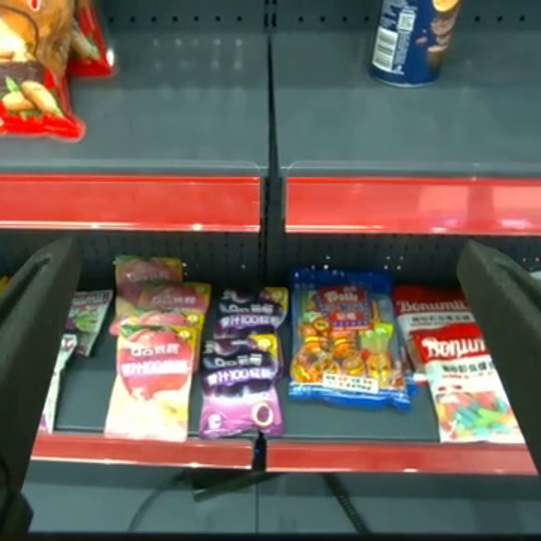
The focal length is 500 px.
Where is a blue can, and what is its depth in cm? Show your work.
Location: (409, 38)
Edges: (375, 32), (448, 46)
Apparent size = √((448 − 375)² + (46 − 32)²) = 74 px
Physical size ≈ 6.3 cm
Depth = focal length × physical size / apparent size = 500 × 6.3 / 74 = 42.6 cm
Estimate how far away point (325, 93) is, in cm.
44.6
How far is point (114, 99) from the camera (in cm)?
44.3
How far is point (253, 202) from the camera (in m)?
0.356
